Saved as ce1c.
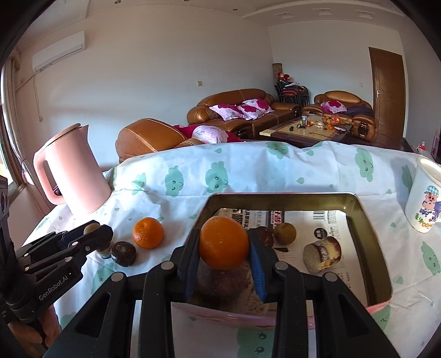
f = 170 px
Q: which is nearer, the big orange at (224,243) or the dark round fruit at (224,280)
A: the big orange
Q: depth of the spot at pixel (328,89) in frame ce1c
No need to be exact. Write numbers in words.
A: nine feet
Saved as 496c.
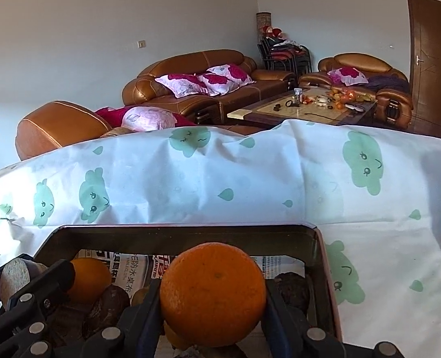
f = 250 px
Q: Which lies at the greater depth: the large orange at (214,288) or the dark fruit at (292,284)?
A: the dark fruit
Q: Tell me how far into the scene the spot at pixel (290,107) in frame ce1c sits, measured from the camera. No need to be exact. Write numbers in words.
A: ten feet
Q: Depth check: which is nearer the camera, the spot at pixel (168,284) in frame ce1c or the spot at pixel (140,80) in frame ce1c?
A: the spot at pixel (168,284) in frame ce1c
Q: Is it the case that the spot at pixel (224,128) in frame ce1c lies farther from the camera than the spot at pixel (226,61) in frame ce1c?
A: no
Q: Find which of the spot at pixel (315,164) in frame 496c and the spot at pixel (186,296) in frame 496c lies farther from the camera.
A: the spot at pixel (315,164) in frame 496c
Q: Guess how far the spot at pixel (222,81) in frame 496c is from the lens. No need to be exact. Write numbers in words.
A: eight feet
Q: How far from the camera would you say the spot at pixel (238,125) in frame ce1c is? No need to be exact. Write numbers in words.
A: seven feet
